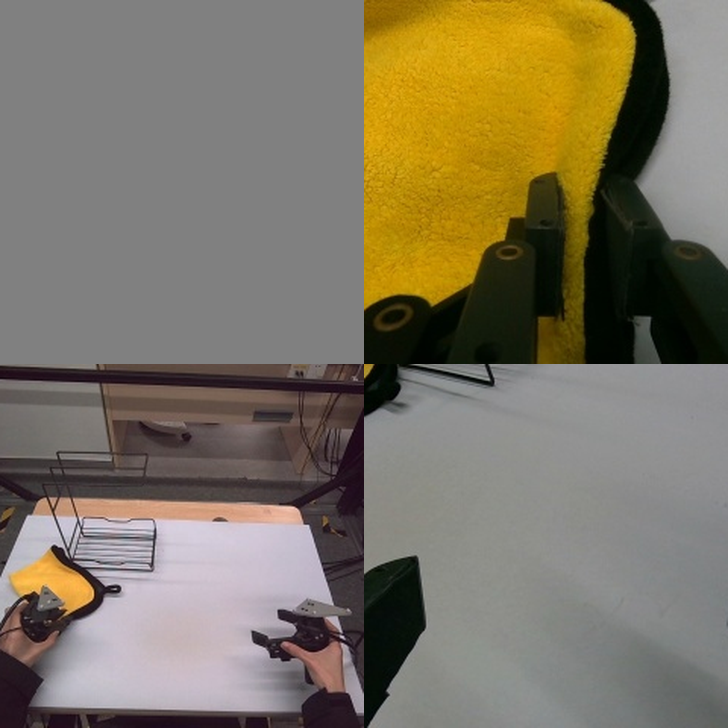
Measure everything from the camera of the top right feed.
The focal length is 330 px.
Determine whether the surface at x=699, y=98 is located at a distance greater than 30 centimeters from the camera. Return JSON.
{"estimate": false}
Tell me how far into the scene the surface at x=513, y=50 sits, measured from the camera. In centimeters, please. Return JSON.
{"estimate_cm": 13.0}
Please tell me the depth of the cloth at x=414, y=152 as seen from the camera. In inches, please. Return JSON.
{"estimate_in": 4.6}
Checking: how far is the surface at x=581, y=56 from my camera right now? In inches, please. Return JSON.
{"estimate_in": 4.7}
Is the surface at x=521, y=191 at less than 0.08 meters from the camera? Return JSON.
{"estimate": false}
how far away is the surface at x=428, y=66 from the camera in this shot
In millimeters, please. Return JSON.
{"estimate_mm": 133}
